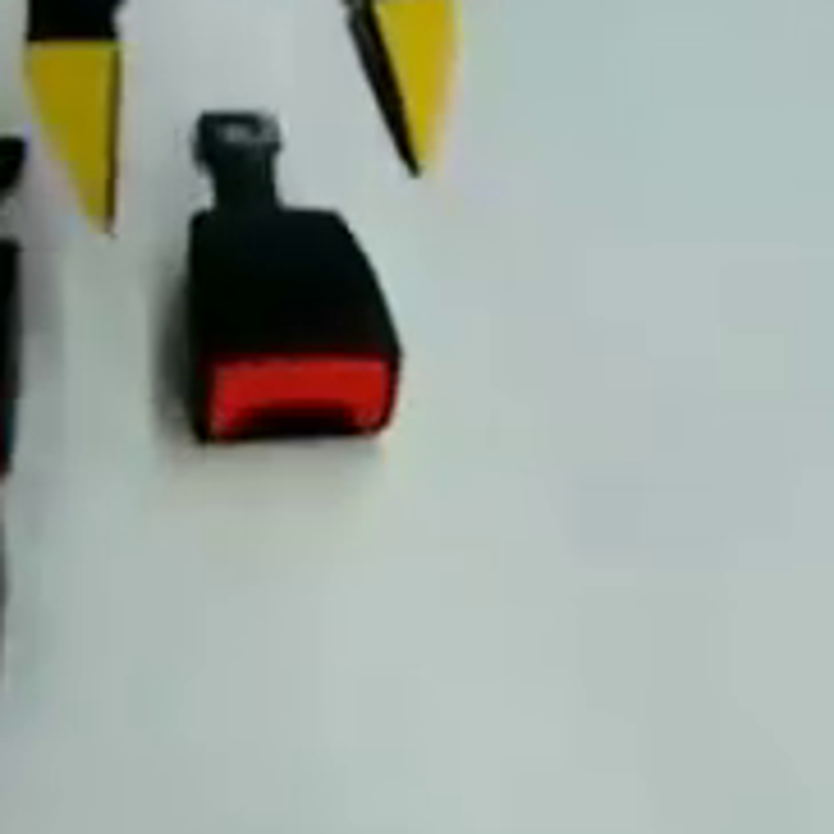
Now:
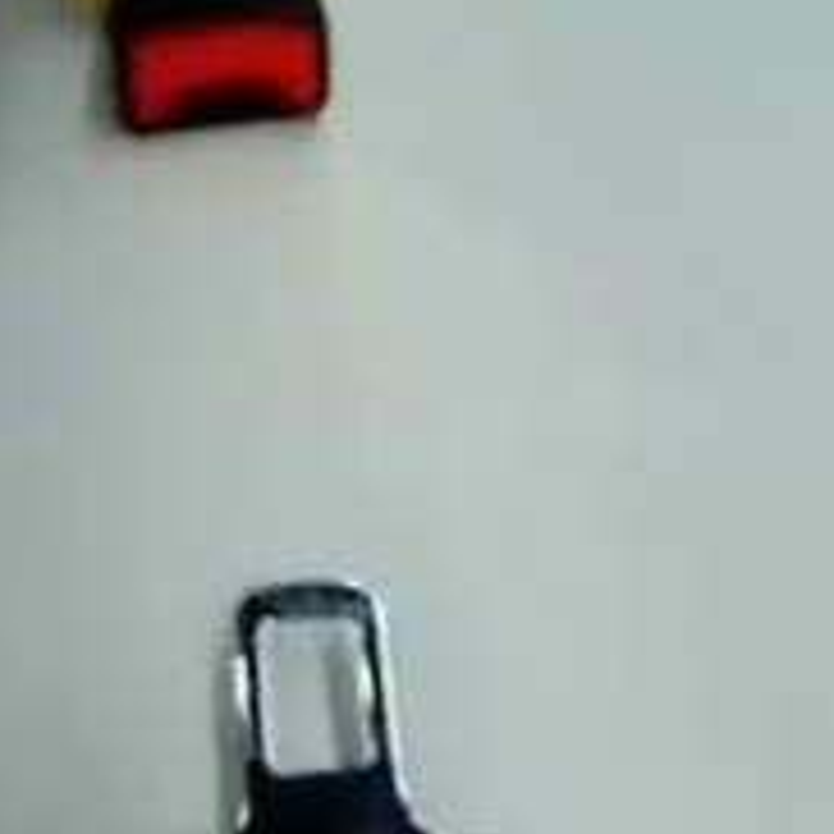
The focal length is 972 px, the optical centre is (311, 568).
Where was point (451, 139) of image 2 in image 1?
[503, 457]
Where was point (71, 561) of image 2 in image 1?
out of view
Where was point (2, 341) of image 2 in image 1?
[95, 678]
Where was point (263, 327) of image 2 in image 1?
[345, 678]
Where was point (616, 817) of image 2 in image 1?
out of view
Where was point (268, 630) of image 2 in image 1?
out of view
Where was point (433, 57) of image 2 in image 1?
[480, 351]
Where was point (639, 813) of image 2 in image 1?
out of view
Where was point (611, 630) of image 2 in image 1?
out of view
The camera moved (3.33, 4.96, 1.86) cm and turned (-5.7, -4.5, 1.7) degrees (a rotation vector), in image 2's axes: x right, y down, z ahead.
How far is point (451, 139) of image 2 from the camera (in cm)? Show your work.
Match in image 1: (503, 457)
Lens distortion: too large to triangulate
Estimated depth ≈ 21.8 cm
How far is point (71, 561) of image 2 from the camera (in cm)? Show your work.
Match in image 1: out of view, so can't triangulate
Estimated depth ≈ 16.1 cm
